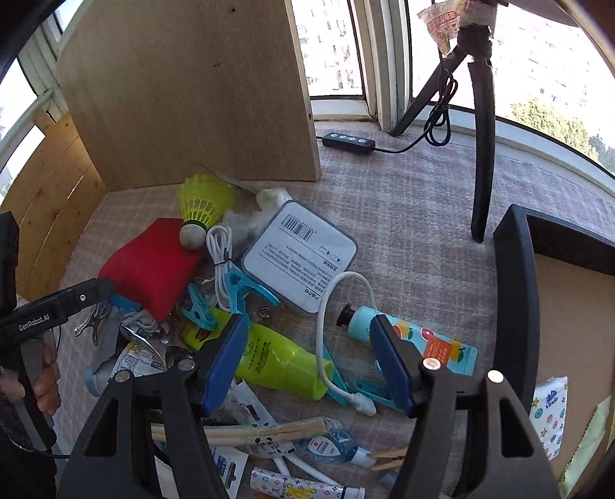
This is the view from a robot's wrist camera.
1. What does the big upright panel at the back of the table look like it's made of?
Wood or fibreboard.
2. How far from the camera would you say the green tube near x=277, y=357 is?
13.5 cm
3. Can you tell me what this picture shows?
A two-jawed gripper reaches over a cluttered table by some windows, with a shuttlecock, tubes, clips, cables and a red cloth-like item piled up, a black-rimmed tray on the right and a hand holding a black device on the left.
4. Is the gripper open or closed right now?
It's open.
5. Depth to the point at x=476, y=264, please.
16.9 cm
